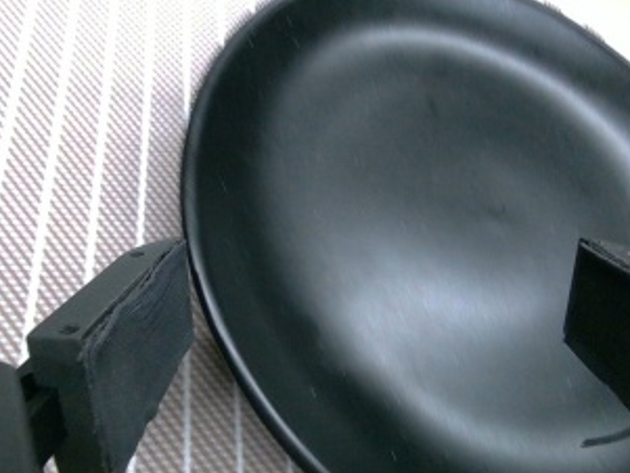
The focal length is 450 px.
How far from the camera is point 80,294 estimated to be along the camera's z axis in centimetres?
7.1

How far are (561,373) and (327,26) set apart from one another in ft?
0.467

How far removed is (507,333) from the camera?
0.475 feet

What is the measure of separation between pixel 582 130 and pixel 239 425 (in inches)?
7.12

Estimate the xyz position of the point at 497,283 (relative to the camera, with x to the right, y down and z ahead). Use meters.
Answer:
(0.063, 0.016, 0.153)

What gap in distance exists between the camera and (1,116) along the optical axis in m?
0.140

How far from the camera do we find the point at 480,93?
18.4 centimetres

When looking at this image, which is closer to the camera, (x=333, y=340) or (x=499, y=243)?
(x=333, y=340)

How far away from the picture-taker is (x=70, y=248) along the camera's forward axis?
12.9 centimetres

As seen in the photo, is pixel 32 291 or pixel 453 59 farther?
pixel 453 59

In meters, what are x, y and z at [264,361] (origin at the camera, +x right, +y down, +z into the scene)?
(-0.011, 0.029, 0.106)

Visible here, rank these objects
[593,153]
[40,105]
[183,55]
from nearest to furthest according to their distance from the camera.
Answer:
[40,105], [183,55], [593,153]

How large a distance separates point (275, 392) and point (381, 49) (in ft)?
0.442

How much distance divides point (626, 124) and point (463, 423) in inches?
6.00

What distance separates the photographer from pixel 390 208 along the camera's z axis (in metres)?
0.154

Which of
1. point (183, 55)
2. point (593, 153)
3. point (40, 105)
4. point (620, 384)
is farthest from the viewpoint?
point (593, 153)

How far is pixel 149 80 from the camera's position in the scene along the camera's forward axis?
159mm

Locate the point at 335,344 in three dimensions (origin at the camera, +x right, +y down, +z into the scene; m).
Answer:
(0.006, 0.030, 0.125)

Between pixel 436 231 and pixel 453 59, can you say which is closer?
pixel 436 231

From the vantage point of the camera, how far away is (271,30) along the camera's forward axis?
0.480 ft

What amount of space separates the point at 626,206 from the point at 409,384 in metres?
0.127

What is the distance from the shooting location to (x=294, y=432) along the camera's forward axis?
9.7 cm
